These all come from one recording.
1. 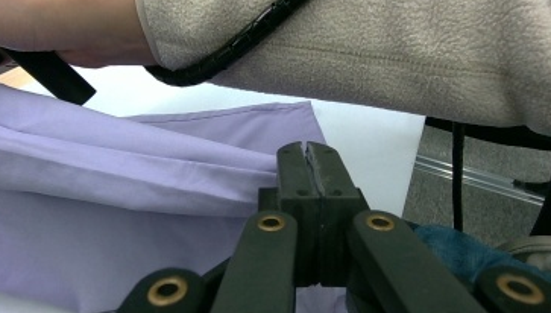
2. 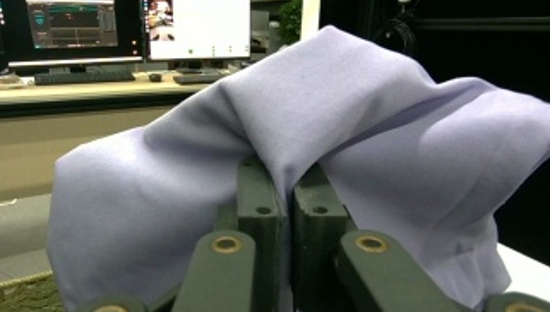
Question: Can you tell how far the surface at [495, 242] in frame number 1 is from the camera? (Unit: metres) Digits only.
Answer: 1.057

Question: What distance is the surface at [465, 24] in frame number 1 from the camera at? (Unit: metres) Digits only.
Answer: 0.139

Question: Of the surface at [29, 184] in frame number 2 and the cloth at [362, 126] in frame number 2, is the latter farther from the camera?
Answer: no

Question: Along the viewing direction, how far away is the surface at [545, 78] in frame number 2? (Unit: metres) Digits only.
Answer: 1.075

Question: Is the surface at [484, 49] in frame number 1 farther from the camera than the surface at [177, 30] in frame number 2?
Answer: no

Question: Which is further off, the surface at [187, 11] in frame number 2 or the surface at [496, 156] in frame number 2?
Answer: surface at [187, 11] in frame number 2

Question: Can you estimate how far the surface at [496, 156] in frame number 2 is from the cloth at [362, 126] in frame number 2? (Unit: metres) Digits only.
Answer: 0.042

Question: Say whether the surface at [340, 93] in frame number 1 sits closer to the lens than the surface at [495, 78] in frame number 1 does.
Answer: no

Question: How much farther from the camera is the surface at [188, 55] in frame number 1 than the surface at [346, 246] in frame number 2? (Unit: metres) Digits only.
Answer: 0.101

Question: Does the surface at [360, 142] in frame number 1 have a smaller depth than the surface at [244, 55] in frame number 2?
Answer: yes

